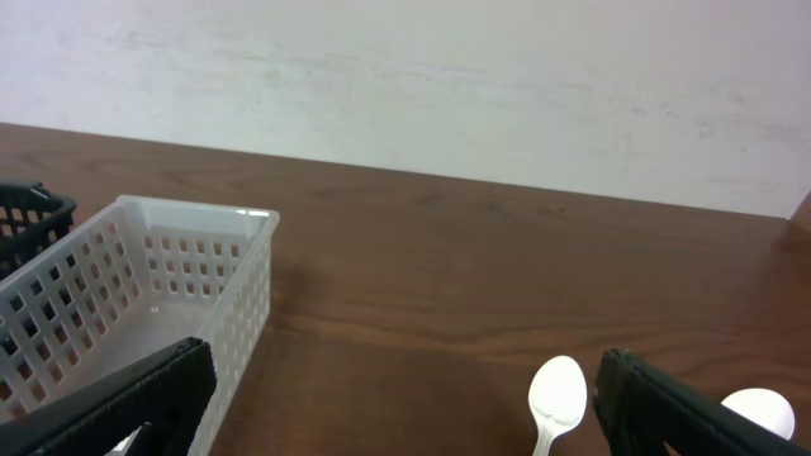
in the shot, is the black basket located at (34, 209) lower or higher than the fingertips In the shot, the black basket located at (34, 209) appears higher than the fingertips.
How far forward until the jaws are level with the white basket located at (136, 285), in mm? 210mm more.
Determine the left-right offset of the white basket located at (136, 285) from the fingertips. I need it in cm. Approximately 21.8cm to the left.
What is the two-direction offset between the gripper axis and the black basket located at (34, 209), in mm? Move the gripper 269mm to the left and 41mm down.
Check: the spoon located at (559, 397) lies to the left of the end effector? nope
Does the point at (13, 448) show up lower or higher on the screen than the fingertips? The point at (13, 448) is lower in the photo.
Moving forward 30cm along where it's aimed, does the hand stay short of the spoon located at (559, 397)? nope
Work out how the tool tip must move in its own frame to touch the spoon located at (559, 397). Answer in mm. Measured from the fingertips in the gripper's own frame, the spoon located at (559, 397) lies 108mm to the right, 153mm down and 136mm forward.
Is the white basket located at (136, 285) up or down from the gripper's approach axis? Shift down.
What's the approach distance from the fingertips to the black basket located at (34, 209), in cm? 20.2cm along the approach axis.
